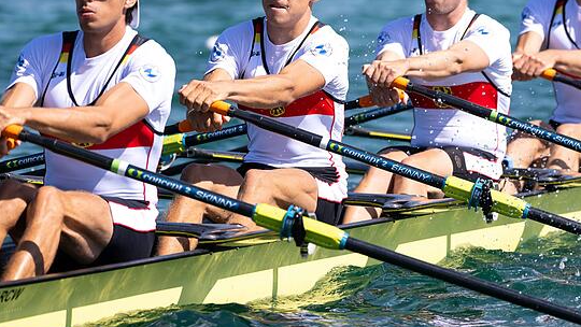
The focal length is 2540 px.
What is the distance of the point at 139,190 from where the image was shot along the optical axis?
1186cm

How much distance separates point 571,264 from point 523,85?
12641 millimetres

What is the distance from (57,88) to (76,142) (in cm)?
48

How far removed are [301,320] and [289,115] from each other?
4.72 feet

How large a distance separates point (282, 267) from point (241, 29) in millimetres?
1388

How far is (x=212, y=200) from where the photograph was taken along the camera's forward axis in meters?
11.7

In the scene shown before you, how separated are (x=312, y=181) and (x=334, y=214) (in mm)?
454

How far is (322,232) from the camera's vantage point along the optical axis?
449 inches

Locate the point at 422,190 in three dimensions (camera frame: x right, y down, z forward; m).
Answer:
(0.79, 0.16, 15.20)

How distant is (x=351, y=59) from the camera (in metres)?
29.8

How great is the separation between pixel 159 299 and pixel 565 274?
368 cm

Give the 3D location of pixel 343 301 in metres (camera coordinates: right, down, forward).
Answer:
(0.28, 0.73, 13.36)

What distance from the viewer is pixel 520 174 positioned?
53.2 ft

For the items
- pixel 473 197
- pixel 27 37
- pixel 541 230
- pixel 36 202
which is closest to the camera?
pixel 36 202

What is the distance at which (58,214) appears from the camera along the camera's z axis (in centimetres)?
1097

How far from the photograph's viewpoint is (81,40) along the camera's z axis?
38.7 ft

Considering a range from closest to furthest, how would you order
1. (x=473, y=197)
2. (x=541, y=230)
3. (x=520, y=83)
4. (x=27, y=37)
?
(x=473, y=197) → (x=541, y=230) → (x=520, y=83) → (x=27, y=37)

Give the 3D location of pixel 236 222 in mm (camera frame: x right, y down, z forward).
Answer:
(-284, 307, 13313)

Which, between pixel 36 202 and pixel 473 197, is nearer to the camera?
pixel 36 202

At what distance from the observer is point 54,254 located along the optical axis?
11.1m

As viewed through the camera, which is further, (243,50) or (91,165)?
(243,50)

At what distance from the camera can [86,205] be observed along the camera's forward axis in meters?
11.2

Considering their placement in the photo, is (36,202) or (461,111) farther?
(461,111)
